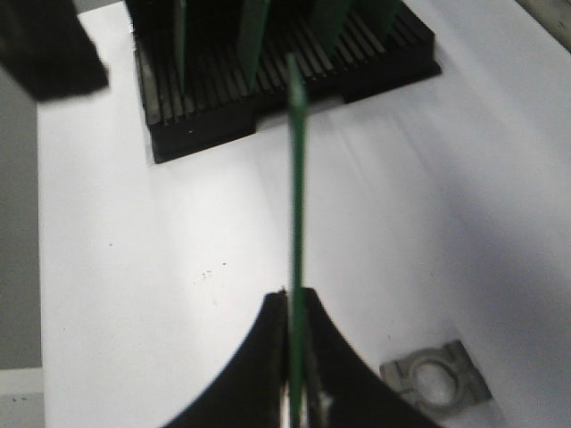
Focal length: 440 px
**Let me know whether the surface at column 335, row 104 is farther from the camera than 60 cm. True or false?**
False

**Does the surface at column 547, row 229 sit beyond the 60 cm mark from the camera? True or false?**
False

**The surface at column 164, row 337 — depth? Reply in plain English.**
The surface at column 164, row 337 has a depth from the camera of 30.3 cm.

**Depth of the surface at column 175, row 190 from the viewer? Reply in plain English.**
The camera is separated from the surface at column 175, row 190 by 36.8 cm.

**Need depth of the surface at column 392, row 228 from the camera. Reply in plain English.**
In camera coordinates, the surface at column 392, row 228 has a depth of 32.6 cm.

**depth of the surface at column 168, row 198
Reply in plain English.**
The surface at column 168, row 198 is at a depth of 36.5 cm.

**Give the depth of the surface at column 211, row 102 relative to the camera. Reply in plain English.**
Along the camera's viewing axis, the surface at column 211, row 102 is 36.7 cm out.

